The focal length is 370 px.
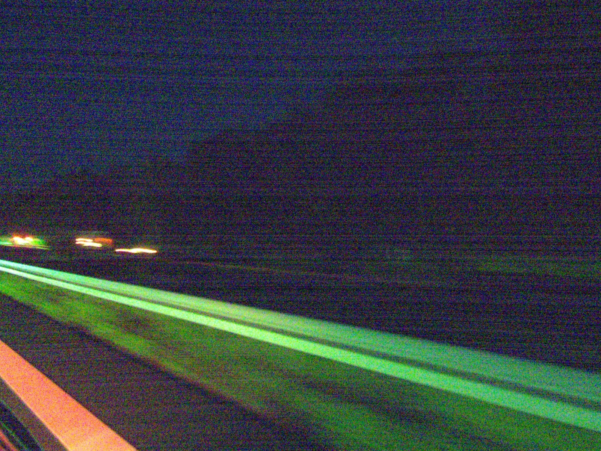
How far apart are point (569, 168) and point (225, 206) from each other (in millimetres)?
31440

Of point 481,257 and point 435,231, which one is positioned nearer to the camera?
point 481,257

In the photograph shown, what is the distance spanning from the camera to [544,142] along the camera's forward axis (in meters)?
22.4

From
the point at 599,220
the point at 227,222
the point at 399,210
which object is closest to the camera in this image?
the point at 599,220

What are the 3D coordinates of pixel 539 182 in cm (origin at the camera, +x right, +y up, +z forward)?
(1416, 250, 2227)

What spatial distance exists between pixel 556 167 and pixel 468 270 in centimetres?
838

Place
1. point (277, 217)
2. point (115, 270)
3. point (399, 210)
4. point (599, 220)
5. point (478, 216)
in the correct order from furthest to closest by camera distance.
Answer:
point (277, 217), point (399, 210), point (478, 216), point (599, 220), point (115, 270)

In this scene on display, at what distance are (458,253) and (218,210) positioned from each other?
87.4ft

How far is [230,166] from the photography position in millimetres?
42268

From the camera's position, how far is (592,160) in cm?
2266

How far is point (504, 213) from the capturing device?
23987 mm

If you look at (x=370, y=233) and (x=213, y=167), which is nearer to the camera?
(x=370, y=233)

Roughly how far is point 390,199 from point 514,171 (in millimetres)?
8592

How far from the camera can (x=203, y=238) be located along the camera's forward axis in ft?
140

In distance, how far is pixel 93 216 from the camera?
66.7m

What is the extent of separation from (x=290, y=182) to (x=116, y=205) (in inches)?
1465

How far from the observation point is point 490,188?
77.2ft

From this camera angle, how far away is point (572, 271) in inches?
694

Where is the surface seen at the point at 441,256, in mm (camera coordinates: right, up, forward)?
(9031, -1960, 24088)

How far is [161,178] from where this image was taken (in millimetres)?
55714

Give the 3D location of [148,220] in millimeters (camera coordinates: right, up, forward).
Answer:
(-21610, 633, 53002)

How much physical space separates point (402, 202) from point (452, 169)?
14.2 ft

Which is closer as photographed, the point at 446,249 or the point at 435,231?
the point at 446,249
